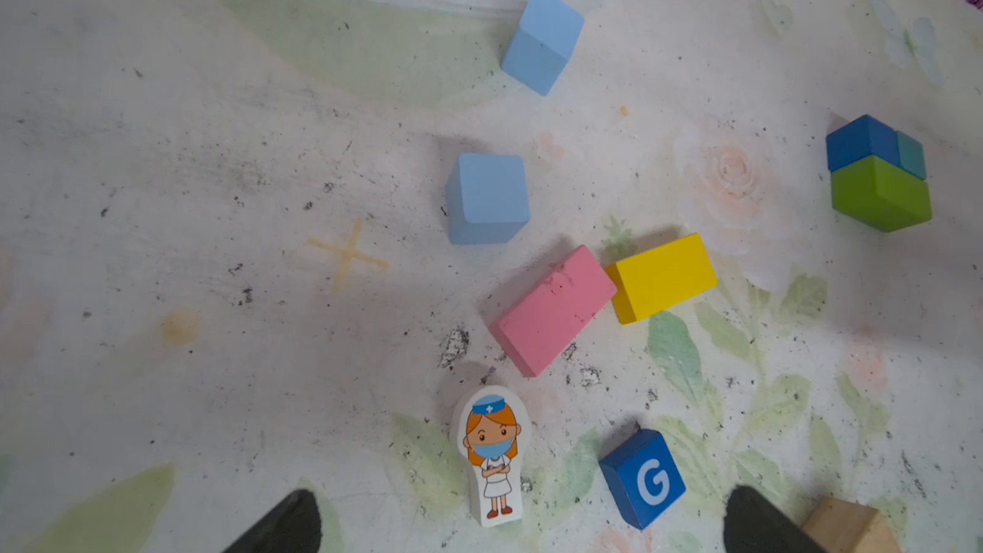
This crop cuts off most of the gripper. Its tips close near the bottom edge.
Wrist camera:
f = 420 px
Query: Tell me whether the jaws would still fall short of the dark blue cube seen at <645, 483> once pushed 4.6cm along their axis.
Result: Yes.
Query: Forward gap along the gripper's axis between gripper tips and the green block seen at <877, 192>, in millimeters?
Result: The green block seen at <877, 192>: 214mm.
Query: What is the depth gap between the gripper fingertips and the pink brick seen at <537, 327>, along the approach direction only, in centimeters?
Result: About 9.8cm.
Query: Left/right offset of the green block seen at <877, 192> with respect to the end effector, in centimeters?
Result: Estimate: 24.4cm to the right.
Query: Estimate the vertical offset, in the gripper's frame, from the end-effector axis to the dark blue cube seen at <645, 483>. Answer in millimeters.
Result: Move the gripper 77mm down.
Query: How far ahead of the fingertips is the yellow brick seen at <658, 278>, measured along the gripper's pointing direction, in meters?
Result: 0.134m from the fingertips.
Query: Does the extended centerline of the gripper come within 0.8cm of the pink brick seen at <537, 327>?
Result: No.
